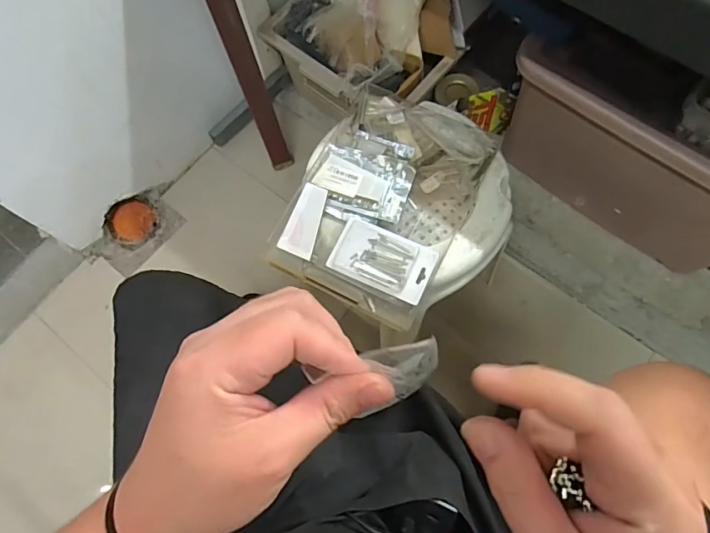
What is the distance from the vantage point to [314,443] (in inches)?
8.62

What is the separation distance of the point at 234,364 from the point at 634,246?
112.8cm

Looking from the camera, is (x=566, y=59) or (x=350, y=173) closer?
(x=350, y=173)

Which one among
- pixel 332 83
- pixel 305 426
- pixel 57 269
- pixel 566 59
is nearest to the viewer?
pixel 305 426

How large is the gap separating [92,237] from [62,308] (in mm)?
194

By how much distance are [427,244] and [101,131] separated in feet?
2.565

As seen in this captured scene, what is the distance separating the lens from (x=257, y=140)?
1.239m

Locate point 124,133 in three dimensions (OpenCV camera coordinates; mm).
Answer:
(-512, -295, 1031)

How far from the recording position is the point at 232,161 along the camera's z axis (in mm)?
1246

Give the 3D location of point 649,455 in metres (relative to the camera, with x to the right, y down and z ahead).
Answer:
(0.110, 0.071, 0.173)

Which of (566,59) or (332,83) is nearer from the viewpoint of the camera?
(566,59)

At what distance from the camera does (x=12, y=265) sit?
3.379ft

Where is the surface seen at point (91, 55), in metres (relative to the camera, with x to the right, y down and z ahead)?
(-0.531, -0.426, 0.938)

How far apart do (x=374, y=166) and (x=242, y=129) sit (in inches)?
26.63

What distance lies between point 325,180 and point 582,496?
56.4 centimetres

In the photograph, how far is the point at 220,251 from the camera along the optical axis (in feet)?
4.127

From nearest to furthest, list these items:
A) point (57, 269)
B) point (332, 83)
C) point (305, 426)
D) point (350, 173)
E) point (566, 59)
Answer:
point (305, 426) < point (350, 173) < point (566, 59) < point (332, 83) < point (57, 269)

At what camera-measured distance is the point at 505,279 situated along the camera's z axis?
108.0cm

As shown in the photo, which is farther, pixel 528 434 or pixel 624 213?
pixel 624 213

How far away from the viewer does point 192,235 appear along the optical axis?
1224 millimetres

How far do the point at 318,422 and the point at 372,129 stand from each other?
0.586 m

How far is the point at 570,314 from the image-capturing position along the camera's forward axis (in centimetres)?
108.4

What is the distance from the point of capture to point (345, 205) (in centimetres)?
68.5
